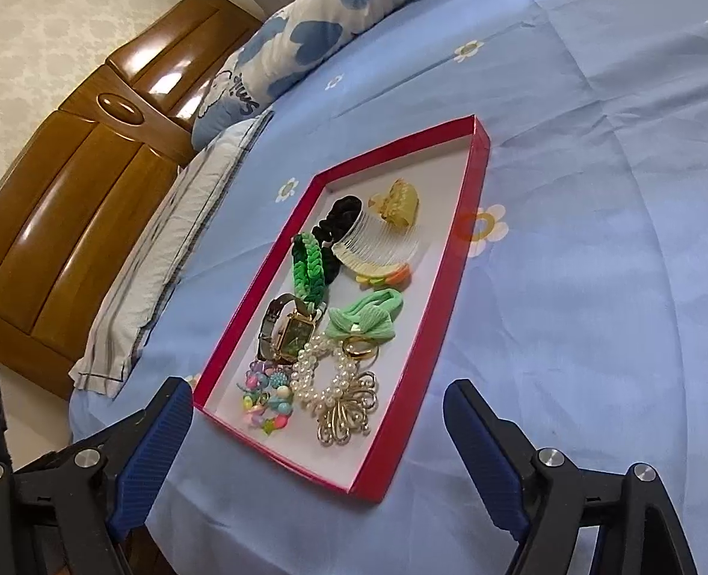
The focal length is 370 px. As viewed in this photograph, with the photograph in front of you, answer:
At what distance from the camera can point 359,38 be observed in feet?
2.447

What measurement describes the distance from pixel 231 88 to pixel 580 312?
3.437 ft

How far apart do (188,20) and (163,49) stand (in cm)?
24.0

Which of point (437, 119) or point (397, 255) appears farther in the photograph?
point (437, 119)

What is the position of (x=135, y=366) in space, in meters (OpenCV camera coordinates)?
(-0.373, 0.139, 0.546)

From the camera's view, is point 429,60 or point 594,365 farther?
point 429,60

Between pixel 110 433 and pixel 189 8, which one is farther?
pixel 189 8

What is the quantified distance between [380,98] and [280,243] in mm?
267

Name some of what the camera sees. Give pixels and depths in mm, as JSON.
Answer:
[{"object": "wooden headboard", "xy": [66, 205], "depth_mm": 819}]

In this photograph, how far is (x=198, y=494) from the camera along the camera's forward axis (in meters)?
0.253

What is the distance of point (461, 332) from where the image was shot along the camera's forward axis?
20.5 centimetres

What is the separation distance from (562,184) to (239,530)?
0.315 metres

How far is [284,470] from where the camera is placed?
8.68 inches

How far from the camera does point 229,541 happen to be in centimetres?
20.2

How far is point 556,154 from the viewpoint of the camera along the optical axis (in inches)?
8.82

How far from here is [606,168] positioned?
189 mm

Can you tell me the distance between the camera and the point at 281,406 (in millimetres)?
251

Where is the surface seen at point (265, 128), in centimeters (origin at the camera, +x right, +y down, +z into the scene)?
(-20.8, -38.8, 82.3)
